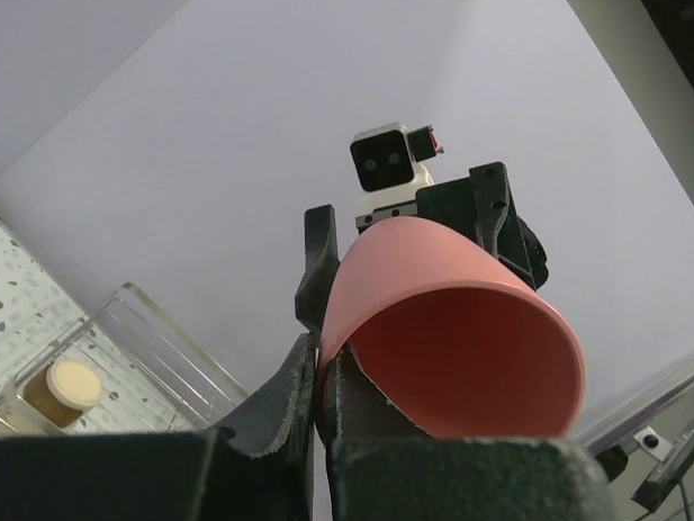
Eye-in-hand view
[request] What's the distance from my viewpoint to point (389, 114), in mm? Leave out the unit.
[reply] 721
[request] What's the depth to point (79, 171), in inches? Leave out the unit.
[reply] 29.7
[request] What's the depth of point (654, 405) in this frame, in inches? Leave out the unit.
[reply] 29.9
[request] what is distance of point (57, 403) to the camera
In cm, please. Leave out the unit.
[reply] 45.3
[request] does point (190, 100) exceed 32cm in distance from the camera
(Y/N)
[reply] Y.
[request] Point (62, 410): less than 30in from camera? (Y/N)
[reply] Y.
